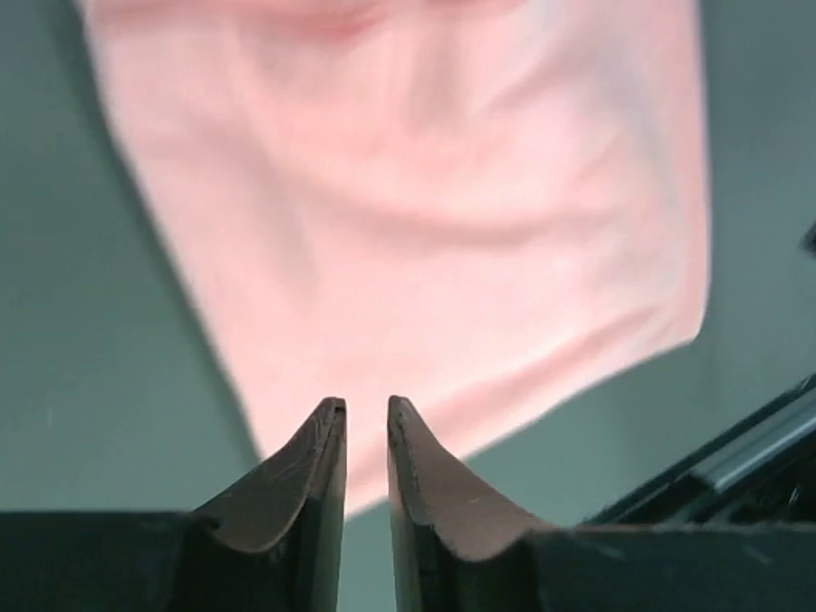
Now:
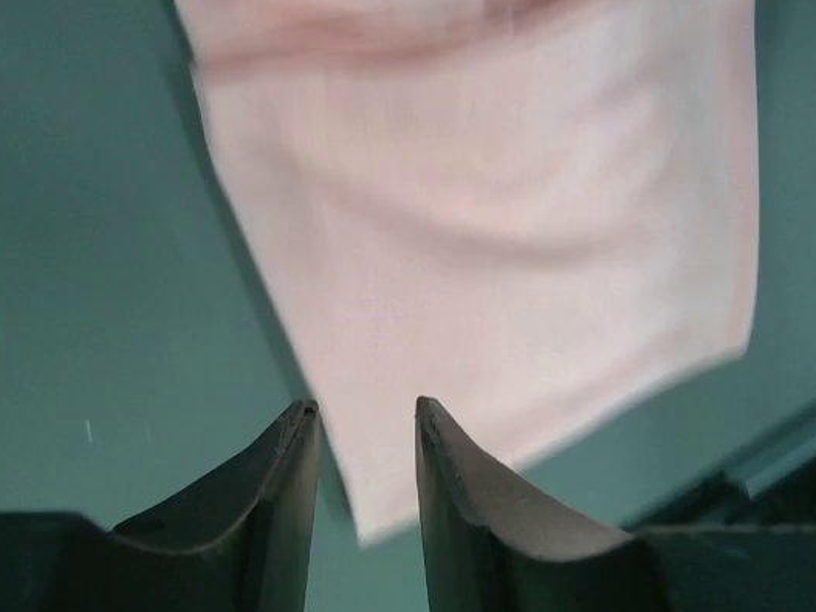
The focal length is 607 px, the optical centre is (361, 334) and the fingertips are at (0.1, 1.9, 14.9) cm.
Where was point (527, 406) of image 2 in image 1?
[469, 392]
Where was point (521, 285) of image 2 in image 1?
[458, 268]
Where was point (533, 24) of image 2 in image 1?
out of view
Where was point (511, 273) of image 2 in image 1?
[447, 254]
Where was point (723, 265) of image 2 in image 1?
[673, 251]
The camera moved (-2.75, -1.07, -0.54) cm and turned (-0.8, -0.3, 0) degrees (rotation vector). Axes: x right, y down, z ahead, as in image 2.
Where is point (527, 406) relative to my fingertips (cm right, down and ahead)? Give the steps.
Match in image 1: (469, 392)
Lens distortion: small
Corrected for the turn = (469, 392) rotated by (0.8, 0.3, 0) degrees = (472, 384)
Shift in x = 472 - 527 = -55 px
Pixels from centre = 472 - 361 = 111 px
Depth = (focal length · move right - pixels from centre · move ahead) / shift = (607 · (-2.75) - 111 · (-0.54)) / (-55) = (-1669.25 - (-59.94)) / (-55) = -1609.31 / (-55) = 29.3 cm
Right of the camera = (x - centre x) · depth / focal length = (527 - 361) · 29.3 / 607 = 8.0 cm
Down from the camera = (y - centre y) · depth / focal length = (406 - 334) · 29.3 / 607 = 3.5 cm
Offset = (right, down, depth) - fingertips = (8.0, 3.5, 29.3) - (0.1, 1.9, 14.9) = (7.9, 1.6, 14.4) cm
Would closing now pinch that exact spot? no
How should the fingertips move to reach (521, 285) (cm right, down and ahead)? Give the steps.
Match in image 1: (458, 268)
Lens distortion: small
Corrected for the turn = (458, 268) rotated by (0.8, 0.3, 0) degrees = (461, 259)
Shift in x = 461 - 521 = -60 px
Pixels from centre = 461 - 361 = 100 px
Depth = (focal length · move right - pixels from centre · move ahead) / shift = (607 · (-2.75) - 100 · (-0.54)) / (-60) = (-1669.25 - (-54)) / (-60) = -1615.25 / (-60) = 26.9 cm
Right of the camera = (x - centre x) · depth / focal length = (521 - 361) · 26.9 / 607 = 7.1 cm
Down from the camera = (y - centre y) · depth / focal length = (285 - 334) · 26.9 / 607 = -2.2 cm
Offset = (right, down, depth) - fingertips = (7.1, -2.2, 26.9) - (0.1, 1.9, 14.9) = (7.0, -4.1, 12.0) cm
Would closing now pinch that exact spot? no
